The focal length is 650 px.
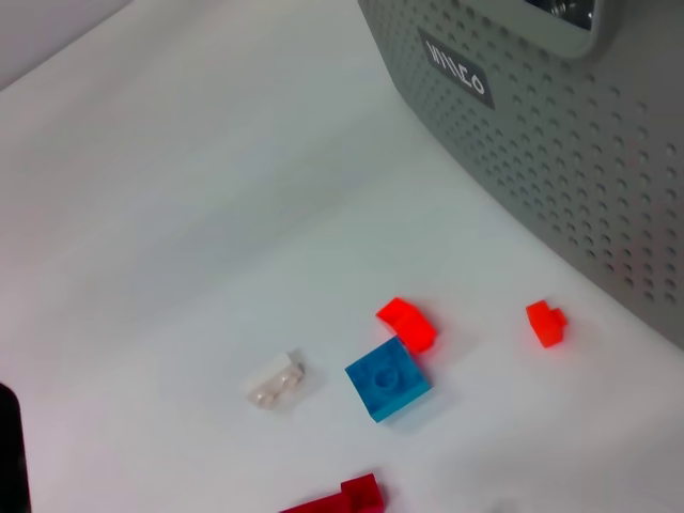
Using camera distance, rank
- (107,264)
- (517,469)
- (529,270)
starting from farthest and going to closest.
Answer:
(107,264)
(529,270)
(517,469)

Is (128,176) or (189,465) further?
(128,176)

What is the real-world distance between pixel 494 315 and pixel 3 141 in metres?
0.535

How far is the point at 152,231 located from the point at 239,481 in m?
0.212

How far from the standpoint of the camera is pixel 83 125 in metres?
0.594

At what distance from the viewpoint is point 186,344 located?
0.399m

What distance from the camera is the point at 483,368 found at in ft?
1.034

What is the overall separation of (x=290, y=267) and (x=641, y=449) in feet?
0.713

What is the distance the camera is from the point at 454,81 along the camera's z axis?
0.970 ft

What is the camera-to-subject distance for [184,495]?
34.1 cm

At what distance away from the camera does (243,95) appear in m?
0.523

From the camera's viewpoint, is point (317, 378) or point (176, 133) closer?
point (317, 378)

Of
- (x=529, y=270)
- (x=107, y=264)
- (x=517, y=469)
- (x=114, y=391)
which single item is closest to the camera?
(x=517, y=469)

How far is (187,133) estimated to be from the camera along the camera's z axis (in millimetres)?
525

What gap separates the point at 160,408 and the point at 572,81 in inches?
11.31

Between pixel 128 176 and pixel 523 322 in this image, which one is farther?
pixel 128 176

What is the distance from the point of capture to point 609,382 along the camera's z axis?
0.948 feet

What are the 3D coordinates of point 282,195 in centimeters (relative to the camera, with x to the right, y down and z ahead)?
(-4.5, -4.4, 44.0)

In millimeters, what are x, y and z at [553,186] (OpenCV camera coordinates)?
(85, -30, 271)

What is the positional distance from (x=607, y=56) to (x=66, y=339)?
15.28 inches

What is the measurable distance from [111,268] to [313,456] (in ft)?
0.750

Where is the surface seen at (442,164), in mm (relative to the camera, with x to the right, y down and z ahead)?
(58, -59, 398)

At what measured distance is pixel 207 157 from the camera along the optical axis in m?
0.496
